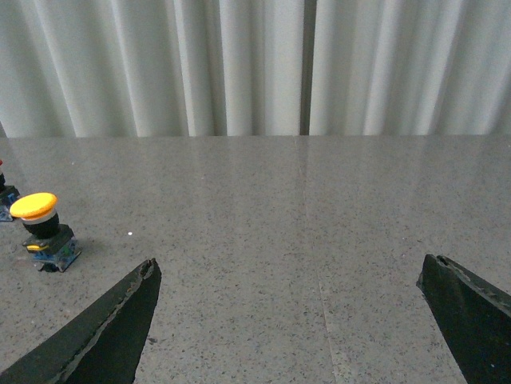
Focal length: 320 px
Lining my fingers up with the yellow button at x=30, y=207 takes a sideways move of 22 cm left.
